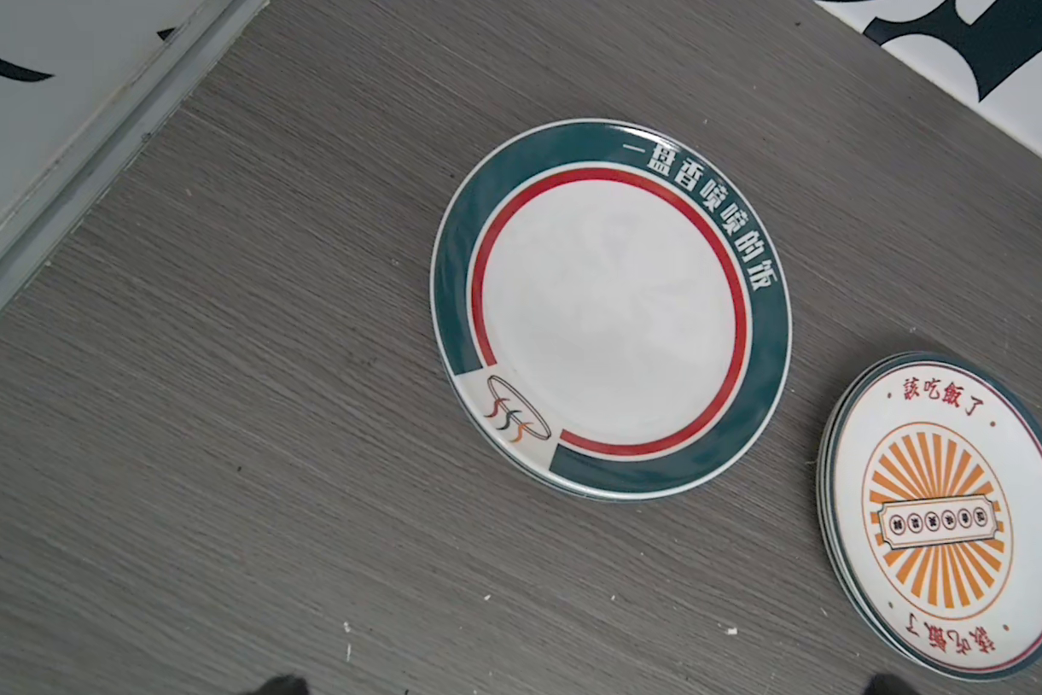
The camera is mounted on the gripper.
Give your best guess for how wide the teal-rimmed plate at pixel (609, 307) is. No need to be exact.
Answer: 20 cm
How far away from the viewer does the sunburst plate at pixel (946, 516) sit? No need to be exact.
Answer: 35 cm
